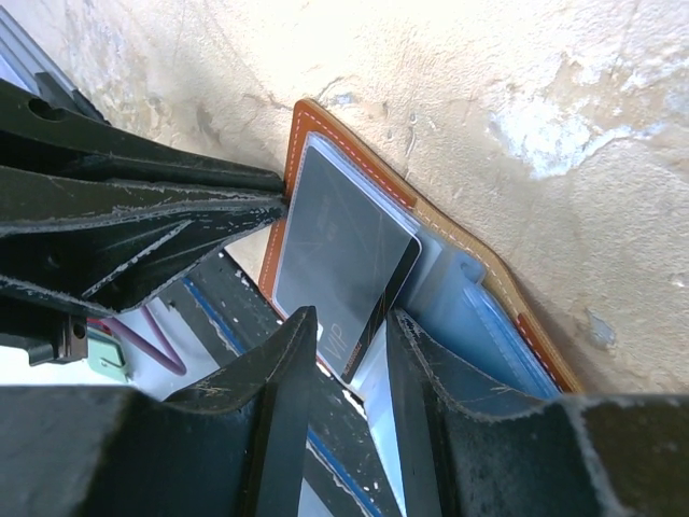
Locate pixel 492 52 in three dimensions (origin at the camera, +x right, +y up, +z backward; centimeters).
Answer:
(3.1, 4.7, -9.3)

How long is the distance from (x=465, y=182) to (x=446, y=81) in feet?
0.08

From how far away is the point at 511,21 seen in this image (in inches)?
3.47

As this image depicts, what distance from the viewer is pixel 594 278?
9.6 centimetres

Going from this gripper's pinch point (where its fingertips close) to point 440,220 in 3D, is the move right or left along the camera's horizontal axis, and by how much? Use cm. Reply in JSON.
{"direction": "right", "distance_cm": 2.6}

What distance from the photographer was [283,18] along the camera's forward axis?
137 millimetres

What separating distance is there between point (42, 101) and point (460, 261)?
0.431 ft

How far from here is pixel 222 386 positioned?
78mm

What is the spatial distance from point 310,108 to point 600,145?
0.09 metres

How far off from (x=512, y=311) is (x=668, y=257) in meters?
0.04

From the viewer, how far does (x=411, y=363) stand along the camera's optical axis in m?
0.09

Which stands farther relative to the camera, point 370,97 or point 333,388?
point 333,388

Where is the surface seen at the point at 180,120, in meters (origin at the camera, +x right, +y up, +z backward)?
(-0.091, 0.076, -0.220)

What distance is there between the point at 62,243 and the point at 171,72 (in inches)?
4.35

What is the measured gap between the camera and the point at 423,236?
0.12m

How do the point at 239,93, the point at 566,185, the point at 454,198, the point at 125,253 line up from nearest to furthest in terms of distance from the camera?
the point at 566,185
the point at 454,198
the point at 125,253
the point at 239,93

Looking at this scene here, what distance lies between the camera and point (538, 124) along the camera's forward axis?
0.09 m

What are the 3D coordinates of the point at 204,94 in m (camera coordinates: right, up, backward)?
(-0.068, 0.078, -0.192)

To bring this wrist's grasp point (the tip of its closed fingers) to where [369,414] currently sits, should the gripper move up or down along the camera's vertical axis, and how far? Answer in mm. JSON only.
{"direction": "down", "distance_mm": 46}

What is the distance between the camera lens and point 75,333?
159 mm

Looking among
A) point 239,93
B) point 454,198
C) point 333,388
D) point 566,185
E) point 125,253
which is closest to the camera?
point 566,185

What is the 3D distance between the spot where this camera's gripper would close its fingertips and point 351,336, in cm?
2.2

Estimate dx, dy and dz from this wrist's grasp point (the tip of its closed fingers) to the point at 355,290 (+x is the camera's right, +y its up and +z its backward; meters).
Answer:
(0.002, 0.009, -0.006)

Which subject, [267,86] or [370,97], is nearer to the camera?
[370,97]

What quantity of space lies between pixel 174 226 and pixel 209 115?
0.240ft

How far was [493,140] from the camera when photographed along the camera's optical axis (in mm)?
101
